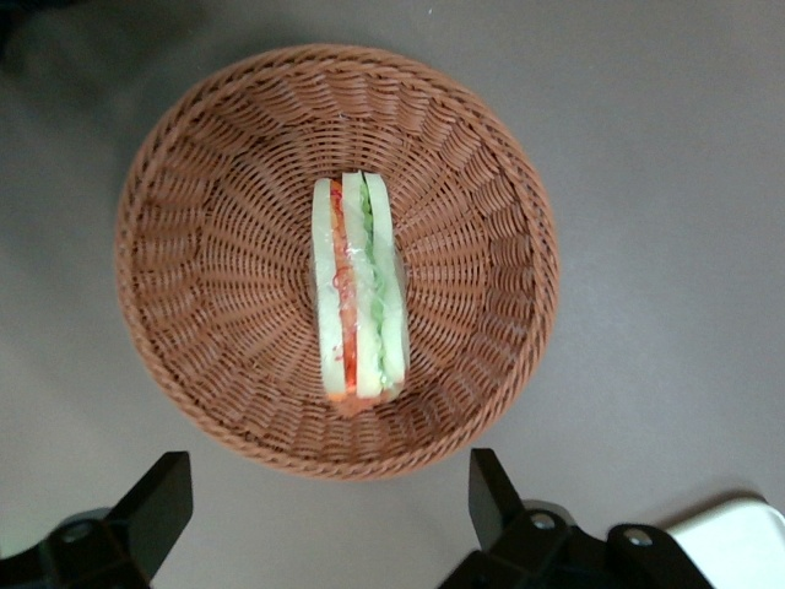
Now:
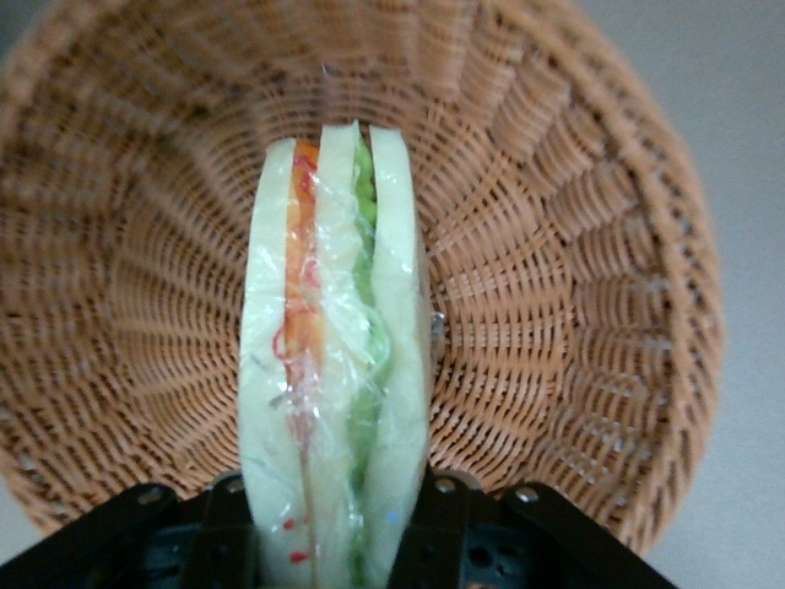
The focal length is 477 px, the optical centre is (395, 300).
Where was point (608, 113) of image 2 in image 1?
[499, 154]
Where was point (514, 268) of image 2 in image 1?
[455, 232]
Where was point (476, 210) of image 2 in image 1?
[432, 199]
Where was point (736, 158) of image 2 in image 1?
[578, 167]
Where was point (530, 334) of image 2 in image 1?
[465, 271]
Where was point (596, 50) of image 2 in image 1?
[492, 124]
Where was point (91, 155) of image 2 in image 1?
[196, 171]
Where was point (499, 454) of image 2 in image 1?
[450, 344]
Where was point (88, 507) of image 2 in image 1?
[200, 389]
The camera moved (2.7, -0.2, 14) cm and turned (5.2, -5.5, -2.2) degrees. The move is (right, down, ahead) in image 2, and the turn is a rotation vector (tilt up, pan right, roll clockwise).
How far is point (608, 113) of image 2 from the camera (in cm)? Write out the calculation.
In image 1: (499, 154)
Lens distortion: small
With the camera's turn undone = (499, 154) rotated by (-5.2, 5.5, 2.2) degrees = (550, 202)
Disparity in y = 202 - 113 = 89 px
Pixels from centre = 202 - 300 = -98 px
Depth = (focal length * move down - pixels from centre * move ahead) / disparity = (477 * (-0.2) - (-98) * 14) / 89 = (-95.4 - (-1372)) / 89 = 1276.6 / 89 = 14.3 cm
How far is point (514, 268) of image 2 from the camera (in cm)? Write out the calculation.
In image 1: (455, 232)
Lens distortion: small
With the camera's turn undone = (455, 232) rotated by (-5.2, 5.5, 2.2) degrees = (503, 278)
Disparity in x = 503 - 514 = -11 px
Pixels from centre = 503 - 395 = 108 px
Depth = (focal length * move right - pixels from centre * move ahead) / disparity = (477 * 2.7 - 108 * 14) / (-11) = (1287.9 - 1512) / (-11) = -224.1 / (-11) = 20.4 cm
